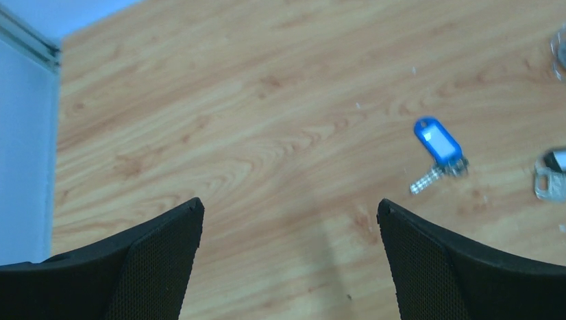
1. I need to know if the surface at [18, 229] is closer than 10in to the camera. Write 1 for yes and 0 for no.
0
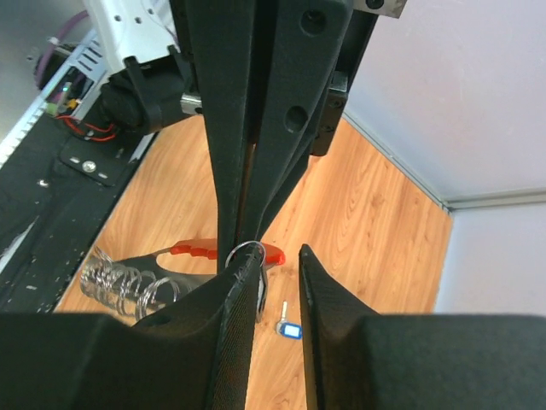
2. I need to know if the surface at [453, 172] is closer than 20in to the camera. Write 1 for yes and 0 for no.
0
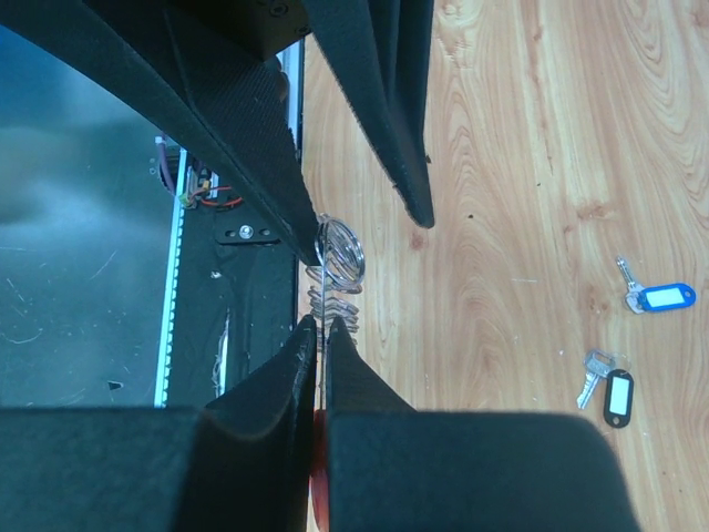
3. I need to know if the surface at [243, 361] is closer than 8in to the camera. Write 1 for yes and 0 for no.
0
